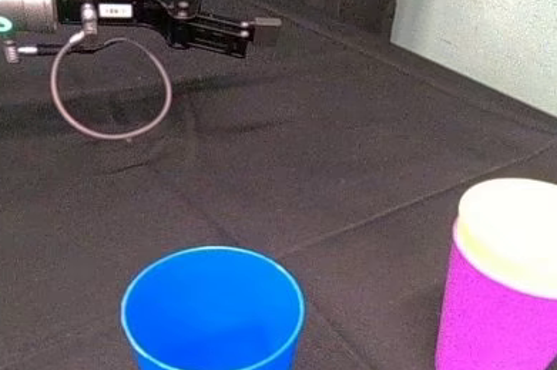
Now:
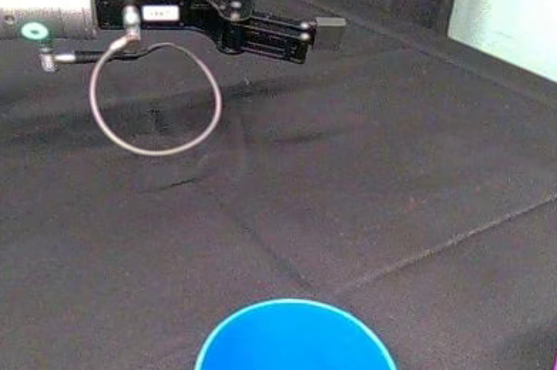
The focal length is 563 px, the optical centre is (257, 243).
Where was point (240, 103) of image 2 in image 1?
[192, 96]
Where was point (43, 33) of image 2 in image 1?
[7, 26]
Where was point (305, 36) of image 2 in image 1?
[245, 33]
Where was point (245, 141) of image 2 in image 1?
[196, 130]
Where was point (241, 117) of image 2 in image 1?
[193, 108]
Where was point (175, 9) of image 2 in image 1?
[129, 7]
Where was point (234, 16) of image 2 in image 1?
[181, 14]
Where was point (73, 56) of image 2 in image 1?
[35, 48]
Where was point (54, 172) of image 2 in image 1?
[18, 156]
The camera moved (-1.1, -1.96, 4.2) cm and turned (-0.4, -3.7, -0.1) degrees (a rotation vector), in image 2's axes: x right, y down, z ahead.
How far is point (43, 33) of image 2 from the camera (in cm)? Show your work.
Same point in image 1: (7, 26)
Lens distortion: small
Corrected for the turn = (7, 26) rotated by (0.4, 3.7, 0.1) degrees = (49, 27)
Parallax in x = 49 - 43 = 6 px, too small to triangulate
Depth: about 32.8 cm
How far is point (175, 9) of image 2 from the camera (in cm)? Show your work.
Same point in image 1: (129, 7)
Lens distortion: small
Corrected for the turn = (129, 7) rotated by (0.4, 3.7, 0.1) degrees = (167, 5)
Parallax in x = 167 - 175 = -8 px, too small to triangulate
Depth: about 33.4 cm
